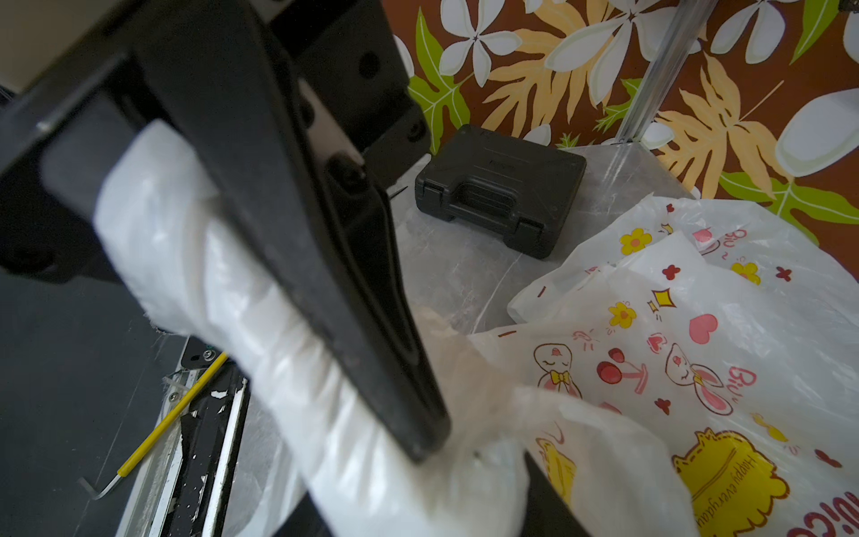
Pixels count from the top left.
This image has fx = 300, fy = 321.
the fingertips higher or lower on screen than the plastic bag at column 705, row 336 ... lower
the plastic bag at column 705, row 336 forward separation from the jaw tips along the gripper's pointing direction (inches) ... 7
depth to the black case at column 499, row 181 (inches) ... 18
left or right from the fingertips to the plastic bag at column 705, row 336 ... right
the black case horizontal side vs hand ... right
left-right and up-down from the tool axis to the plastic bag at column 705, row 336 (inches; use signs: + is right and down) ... [11, 4]
